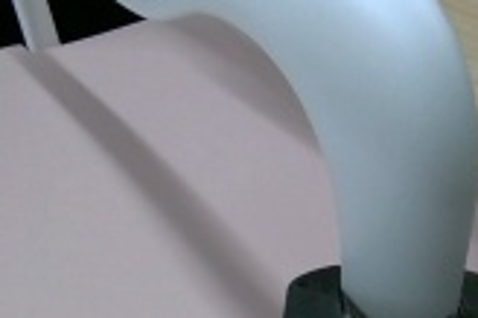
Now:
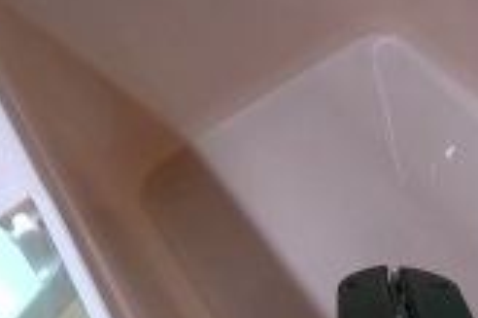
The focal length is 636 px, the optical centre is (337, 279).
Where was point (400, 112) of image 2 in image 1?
hidden
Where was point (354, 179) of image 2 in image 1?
out of view
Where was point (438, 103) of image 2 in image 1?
hidden
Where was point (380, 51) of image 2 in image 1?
hidden
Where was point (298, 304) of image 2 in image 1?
out of view
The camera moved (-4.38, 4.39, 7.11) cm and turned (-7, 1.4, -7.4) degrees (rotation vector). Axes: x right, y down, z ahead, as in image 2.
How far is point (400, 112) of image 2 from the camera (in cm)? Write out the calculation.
Match in image 1: hidden, so can't triangulate
Estimated depth ≈ 27.2 cm
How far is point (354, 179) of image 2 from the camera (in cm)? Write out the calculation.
Match in image 1: out of view, so can't triangulate
Estimated depth ≈ 26.0 cm
